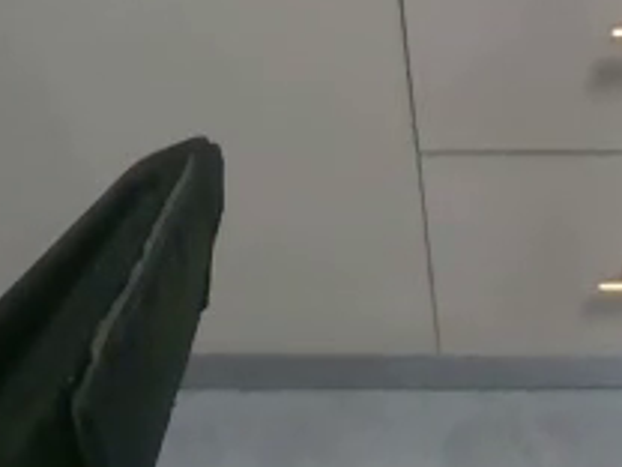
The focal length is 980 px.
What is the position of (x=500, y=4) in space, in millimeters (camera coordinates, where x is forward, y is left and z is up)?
(581, -115, 140)

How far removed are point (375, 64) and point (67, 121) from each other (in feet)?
0.72

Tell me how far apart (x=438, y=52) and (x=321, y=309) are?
27.3 centimetres

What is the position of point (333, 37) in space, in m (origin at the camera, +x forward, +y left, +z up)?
(0.620, -0.015, 0.123)

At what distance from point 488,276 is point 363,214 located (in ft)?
0.37

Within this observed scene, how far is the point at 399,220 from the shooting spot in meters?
0.72

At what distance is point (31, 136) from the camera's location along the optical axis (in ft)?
2.37

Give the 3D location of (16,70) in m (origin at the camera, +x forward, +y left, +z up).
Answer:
(0.682, 0.185, 0.107)

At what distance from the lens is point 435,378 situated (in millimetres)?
835

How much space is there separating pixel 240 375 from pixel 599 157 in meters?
0.38

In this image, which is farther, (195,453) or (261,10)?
(195,453)

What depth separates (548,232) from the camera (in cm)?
71.0

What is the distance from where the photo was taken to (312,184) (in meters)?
0.71

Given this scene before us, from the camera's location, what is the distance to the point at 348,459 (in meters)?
0.81

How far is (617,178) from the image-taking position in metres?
0.66

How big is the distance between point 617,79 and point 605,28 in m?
0.04

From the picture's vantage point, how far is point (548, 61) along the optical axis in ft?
1.98

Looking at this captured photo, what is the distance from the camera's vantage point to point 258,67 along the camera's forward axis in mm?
647

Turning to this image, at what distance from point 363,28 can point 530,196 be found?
0.578 feet
